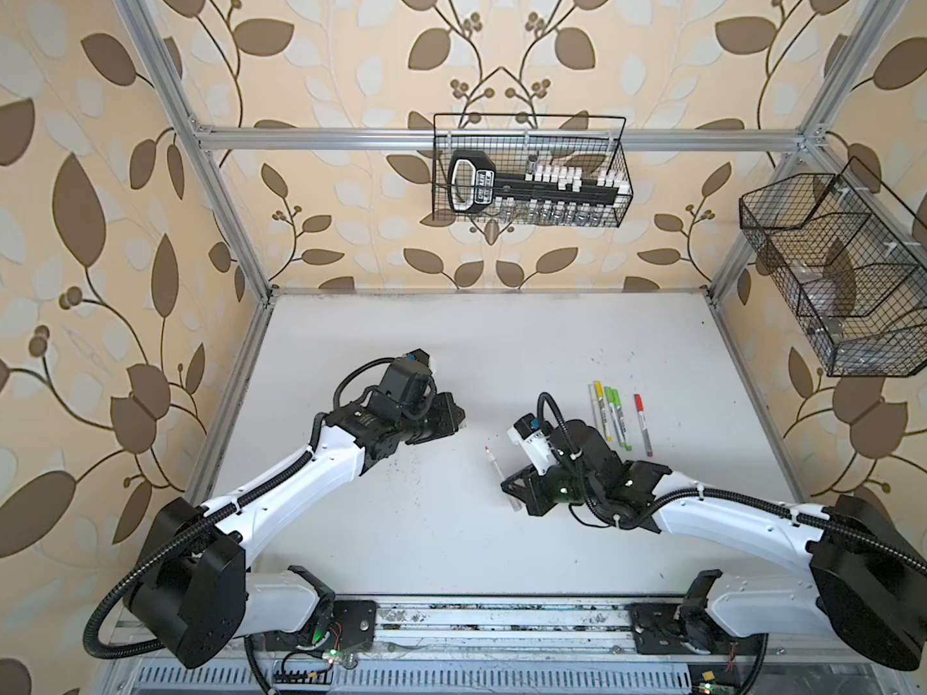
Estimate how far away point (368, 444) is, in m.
0.581
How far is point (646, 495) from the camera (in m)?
0.590
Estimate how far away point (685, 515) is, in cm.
55.1
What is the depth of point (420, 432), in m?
0.709
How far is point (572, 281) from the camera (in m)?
1.252
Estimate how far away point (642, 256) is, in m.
1.189
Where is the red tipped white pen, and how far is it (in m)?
(643, 420), 0.983 m
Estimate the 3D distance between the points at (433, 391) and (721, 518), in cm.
40.8
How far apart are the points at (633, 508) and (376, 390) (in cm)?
36.8
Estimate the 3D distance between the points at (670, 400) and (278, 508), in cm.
83.3
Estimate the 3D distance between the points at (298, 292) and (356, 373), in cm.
55.0
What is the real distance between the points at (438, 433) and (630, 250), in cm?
72.6
